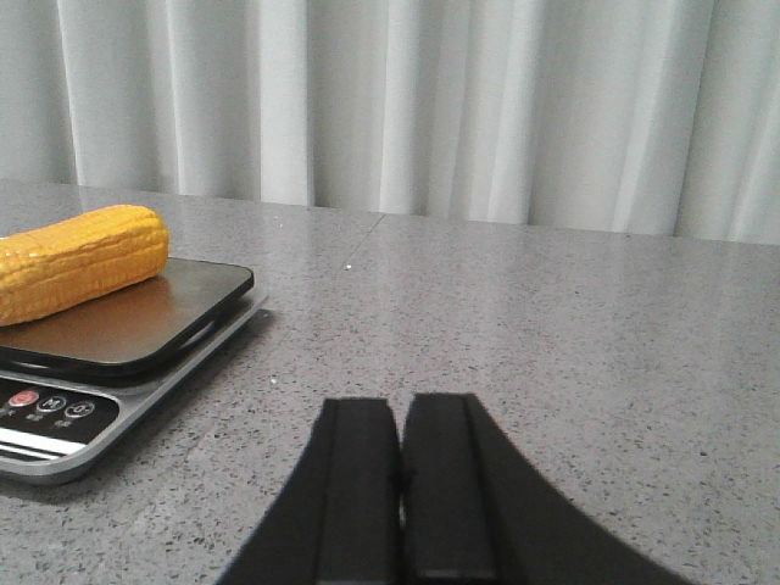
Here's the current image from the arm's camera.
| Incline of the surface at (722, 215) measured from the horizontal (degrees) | 89 |
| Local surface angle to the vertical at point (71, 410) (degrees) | 88 |
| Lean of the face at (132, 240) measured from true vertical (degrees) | 16 |
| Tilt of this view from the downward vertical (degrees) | 68 |
